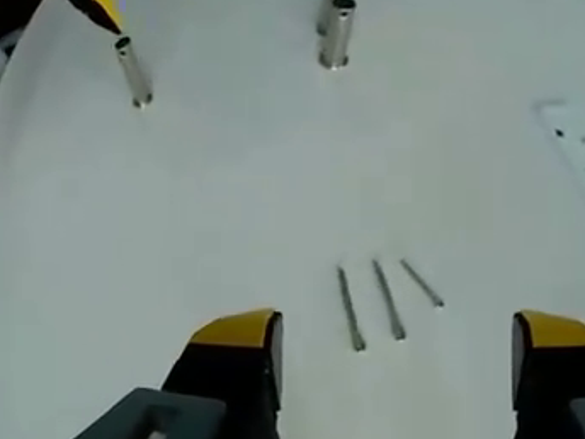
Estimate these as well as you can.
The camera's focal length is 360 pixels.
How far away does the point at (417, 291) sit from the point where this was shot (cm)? ~22 cm
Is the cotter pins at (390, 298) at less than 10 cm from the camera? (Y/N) N
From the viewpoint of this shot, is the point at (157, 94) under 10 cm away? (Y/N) N
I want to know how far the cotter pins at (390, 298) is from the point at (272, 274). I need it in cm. ~7 cm
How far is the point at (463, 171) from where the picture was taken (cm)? ~25 cm
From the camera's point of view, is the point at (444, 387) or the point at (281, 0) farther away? The point at (281, 0)
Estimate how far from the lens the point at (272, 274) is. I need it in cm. ~22 cm
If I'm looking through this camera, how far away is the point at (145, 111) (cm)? ~27 cm
